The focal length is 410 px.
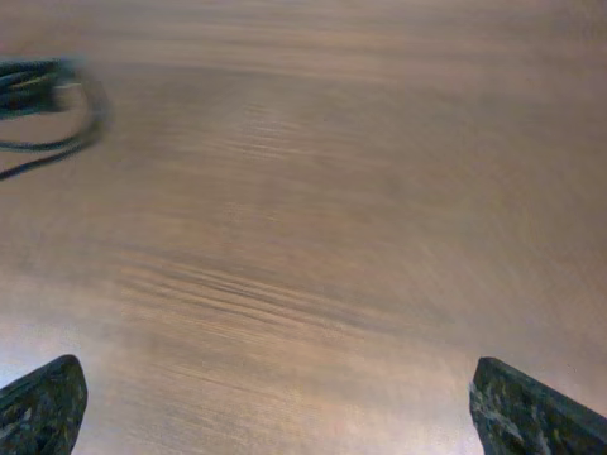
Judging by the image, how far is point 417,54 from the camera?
465 millimetres

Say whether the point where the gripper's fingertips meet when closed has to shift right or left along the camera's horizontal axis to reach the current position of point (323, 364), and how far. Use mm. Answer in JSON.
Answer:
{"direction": "right", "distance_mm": 24}

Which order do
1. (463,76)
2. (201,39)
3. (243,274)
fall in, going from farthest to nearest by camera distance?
(201,39) > (463,76) > (243,274)

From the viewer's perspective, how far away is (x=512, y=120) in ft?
1.434

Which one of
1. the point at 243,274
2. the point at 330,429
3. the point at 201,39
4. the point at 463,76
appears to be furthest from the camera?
the point at 201,39

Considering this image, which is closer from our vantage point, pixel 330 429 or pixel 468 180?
pixel 330 429

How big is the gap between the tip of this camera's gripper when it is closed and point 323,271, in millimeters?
321

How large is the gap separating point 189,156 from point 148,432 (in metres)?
0.291

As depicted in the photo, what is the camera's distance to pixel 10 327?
428 mm

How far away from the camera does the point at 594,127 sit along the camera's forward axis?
0.428 m

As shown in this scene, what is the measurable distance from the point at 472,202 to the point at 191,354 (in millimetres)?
319

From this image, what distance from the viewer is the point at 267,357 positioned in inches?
15.69

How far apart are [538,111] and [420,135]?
0.122m

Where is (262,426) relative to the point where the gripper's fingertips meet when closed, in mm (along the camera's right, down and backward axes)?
(-33, 153, -289)

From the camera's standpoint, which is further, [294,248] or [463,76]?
[463,76]

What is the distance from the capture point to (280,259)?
1.382ft

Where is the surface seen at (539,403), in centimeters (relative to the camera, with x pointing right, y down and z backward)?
(4.1, 3.1, -7.4)

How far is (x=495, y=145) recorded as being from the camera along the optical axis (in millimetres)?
432

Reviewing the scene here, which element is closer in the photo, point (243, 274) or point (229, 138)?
point (243, 274)

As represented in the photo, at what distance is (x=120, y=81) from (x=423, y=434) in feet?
1.670

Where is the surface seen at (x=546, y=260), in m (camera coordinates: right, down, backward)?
(0.230, 0.032, -0.400)

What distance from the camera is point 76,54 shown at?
0.509 m

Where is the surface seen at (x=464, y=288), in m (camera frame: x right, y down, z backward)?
(0.153, 0.058, -0.400)

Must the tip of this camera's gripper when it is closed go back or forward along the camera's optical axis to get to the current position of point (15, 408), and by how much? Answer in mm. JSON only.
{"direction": "back", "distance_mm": 27}

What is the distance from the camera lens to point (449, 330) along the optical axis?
39.1 centimetres

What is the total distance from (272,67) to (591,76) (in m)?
0.339

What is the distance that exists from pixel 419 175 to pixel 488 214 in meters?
0.077
